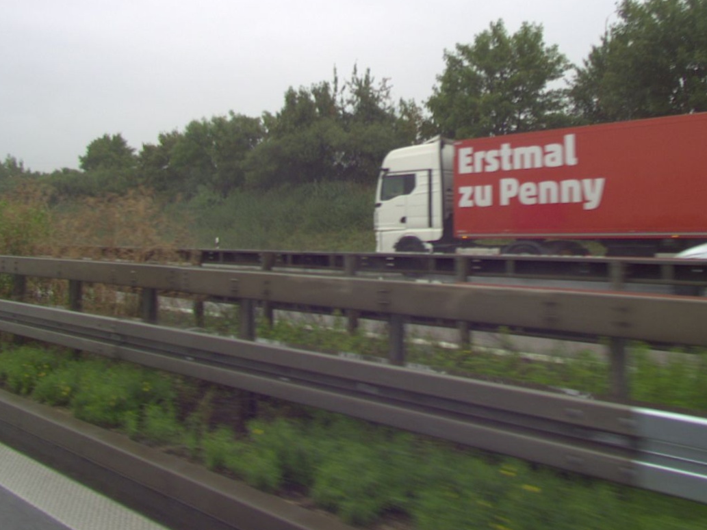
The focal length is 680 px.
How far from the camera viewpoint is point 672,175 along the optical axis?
47.4 feet

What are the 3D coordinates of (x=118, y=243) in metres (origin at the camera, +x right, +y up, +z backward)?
(-2.90, 0.26, -8.50)

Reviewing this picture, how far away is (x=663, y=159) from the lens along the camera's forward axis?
14.5m

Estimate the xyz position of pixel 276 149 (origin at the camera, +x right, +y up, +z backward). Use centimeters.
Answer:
(-485, 710, -4259)

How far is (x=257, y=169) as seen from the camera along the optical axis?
149 ft

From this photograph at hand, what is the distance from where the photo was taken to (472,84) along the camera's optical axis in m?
34.4

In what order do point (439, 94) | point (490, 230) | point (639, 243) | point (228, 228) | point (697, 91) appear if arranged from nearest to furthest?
point (639, 243) < point (490, 230) < point (697, 91) < point (439, 94) < point (228, 228)

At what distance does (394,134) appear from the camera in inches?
1575

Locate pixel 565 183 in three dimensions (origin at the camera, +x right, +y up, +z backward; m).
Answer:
(5.05, 1.89, -16.07)

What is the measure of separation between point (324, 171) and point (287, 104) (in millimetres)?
6884

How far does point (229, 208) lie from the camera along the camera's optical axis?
45174mm

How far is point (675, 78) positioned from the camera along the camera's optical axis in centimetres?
2876

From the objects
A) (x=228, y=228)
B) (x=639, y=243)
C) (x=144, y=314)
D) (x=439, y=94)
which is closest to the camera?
(x=144, y=314)

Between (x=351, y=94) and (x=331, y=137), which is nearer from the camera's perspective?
(x=331, y=137)

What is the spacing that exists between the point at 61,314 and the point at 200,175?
41.6 metres

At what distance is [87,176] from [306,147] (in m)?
32.8

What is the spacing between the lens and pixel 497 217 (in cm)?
1735

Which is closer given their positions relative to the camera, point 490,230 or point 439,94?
point 490,230

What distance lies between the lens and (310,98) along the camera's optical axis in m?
45.5

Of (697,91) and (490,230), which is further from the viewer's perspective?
(697,91)

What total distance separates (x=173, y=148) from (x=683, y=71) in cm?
4103

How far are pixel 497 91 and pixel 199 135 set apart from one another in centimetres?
2544

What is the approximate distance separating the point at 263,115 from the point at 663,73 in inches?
1244
